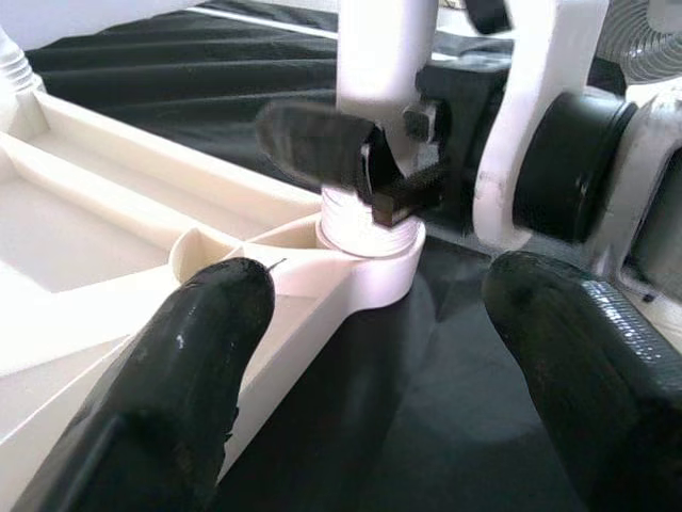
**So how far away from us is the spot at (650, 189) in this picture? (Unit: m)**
0.099

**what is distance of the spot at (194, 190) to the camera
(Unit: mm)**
272

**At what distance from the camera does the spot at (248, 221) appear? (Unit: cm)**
25.5

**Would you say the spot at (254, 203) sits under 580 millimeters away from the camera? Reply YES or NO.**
YES

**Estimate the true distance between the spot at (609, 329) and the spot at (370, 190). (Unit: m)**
0.080

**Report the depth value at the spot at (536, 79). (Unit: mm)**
104

